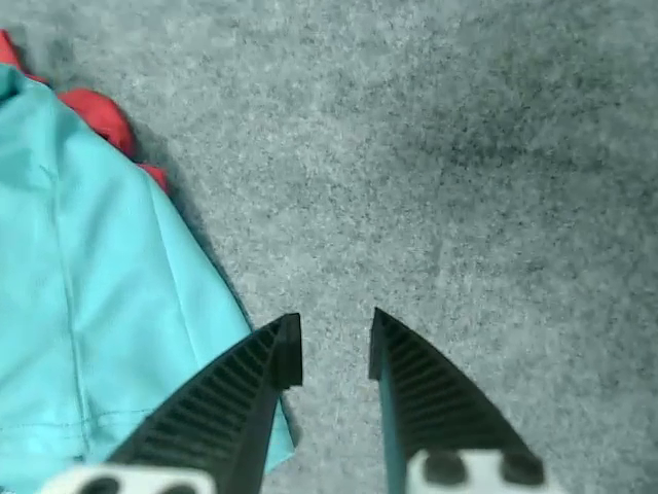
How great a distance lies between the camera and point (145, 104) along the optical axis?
213 mm

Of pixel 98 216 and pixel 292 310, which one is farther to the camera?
pixel 292 310

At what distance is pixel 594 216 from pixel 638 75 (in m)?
0.059

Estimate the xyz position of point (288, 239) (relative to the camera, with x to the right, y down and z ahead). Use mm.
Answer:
(-18, -4, 216)

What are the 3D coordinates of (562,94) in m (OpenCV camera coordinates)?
(0.097, -0.063, 0.193)

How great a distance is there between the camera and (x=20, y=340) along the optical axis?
19.7cm

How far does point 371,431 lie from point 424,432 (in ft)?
0.498

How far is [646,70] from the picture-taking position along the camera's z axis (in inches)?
7.39

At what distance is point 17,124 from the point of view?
0.620ft

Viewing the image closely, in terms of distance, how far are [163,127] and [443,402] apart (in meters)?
0.178

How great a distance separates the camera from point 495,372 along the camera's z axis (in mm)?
215

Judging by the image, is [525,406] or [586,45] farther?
[525,406]

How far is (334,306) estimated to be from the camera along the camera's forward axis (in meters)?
0.218

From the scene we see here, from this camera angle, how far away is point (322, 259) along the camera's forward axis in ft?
0.707

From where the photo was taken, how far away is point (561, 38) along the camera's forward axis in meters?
0.189

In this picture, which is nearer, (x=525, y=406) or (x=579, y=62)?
(x=579, y=62)

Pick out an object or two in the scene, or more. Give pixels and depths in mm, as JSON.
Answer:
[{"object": "red shirt", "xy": [98, 113], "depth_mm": 207}, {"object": "teal shirt", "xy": [93, 309], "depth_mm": 207}]

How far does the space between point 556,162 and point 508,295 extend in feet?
0.199
